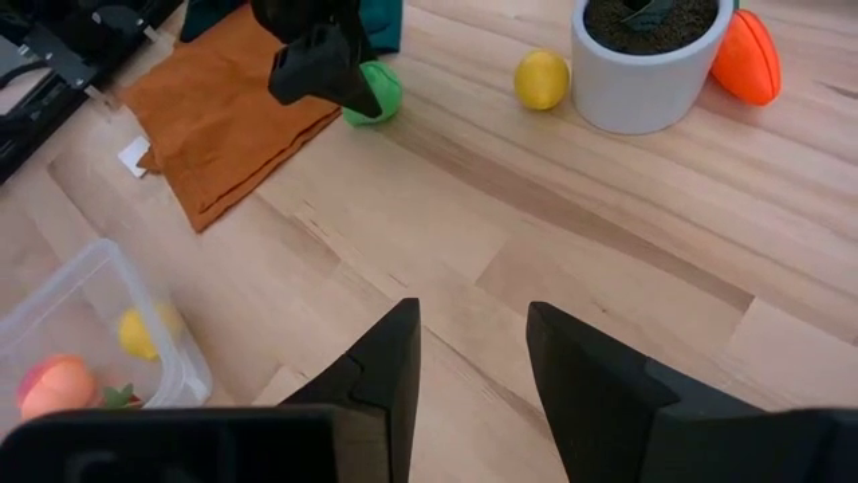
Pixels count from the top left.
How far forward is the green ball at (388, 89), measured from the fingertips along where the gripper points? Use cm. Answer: approximately 30.9 cm
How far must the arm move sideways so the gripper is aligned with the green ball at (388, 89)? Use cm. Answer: left by 4.4 cm
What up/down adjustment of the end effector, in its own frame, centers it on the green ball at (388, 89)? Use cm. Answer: up by 5.1 cm
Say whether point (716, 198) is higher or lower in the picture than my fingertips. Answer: higher
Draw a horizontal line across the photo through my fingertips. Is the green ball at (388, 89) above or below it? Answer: above
